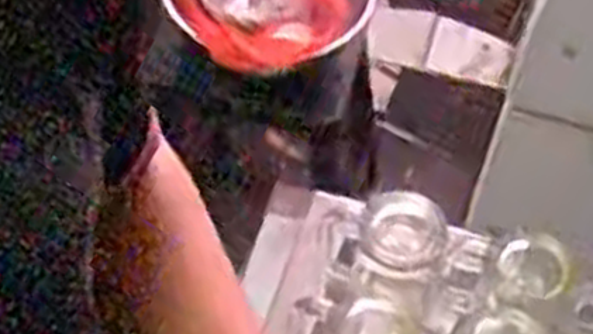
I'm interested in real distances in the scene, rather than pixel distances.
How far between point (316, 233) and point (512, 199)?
33.1cm

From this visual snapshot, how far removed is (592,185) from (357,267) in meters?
0.39

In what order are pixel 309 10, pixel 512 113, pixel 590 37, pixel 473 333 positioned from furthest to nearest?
pixel 309 10 > pixel 512 113 > pixel 590 37 > pixel 473 333

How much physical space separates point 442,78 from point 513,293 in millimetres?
1678

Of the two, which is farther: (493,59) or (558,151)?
(493,59)

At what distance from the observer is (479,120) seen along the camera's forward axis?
2426mm

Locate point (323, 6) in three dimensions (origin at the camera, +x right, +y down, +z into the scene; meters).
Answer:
(0.038, -0.224, 1.525)

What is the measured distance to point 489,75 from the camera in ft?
8.17

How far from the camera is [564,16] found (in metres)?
1.10

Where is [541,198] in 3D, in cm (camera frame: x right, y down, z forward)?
(27.7, 3.5, 121.2)

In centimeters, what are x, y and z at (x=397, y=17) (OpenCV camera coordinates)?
(24.1, -35.3, 257.2)

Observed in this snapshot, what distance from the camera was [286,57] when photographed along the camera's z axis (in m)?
1.50

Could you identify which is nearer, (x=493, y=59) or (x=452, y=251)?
(x=452, y=251)

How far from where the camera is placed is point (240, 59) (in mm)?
1514

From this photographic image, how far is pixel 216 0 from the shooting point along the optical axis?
1514 mm

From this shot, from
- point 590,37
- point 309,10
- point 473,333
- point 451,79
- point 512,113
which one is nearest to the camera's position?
point 473,333

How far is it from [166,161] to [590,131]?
72.4 cm

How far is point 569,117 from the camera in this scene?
1161 mm

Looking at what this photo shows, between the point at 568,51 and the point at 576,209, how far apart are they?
7.63 inches

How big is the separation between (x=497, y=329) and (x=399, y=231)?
0.11 m

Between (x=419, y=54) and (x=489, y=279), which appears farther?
(x=419, y=54)

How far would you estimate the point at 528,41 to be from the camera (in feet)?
3.74

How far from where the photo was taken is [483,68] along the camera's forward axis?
2500mm
